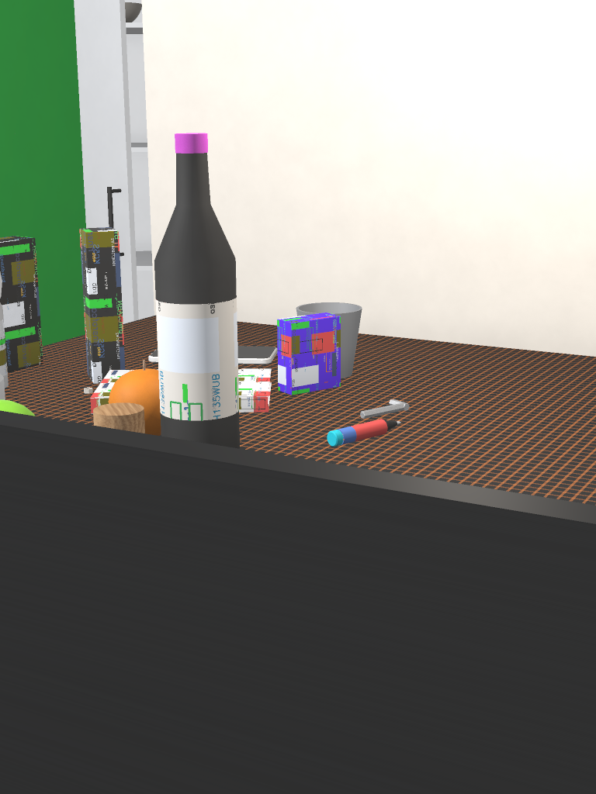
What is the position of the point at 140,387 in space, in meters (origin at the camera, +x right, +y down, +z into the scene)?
(-0.154, -0.010, 1.149)

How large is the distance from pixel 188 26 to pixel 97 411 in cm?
83.3

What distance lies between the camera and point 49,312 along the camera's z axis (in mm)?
1865

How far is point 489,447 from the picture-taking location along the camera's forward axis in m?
1.141

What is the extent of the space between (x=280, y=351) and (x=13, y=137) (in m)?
0.662

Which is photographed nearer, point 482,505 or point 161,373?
point 482,505

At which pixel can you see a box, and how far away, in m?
(102, 301), 1.387 m

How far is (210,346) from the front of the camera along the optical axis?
3.546 ft

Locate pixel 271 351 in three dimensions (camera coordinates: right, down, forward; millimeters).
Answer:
(-35, -60, 1538)

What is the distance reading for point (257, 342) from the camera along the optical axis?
1.638 metres

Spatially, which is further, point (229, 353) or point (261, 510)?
point (229, 353)

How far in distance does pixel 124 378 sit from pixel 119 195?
5.218 feet

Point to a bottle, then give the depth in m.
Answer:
(196,311), 1.069 m

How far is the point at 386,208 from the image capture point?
1627 millimetres

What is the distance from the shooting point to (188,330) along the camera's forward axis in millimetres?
1074

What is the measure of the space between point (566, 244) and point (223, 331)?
0.614 metres

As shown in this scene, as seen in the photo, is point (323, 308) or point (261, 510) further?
point (323, 308)

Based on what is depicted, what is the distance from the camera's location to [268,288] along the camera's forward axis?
1.751 m

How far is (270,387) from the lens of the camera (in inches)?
54.32
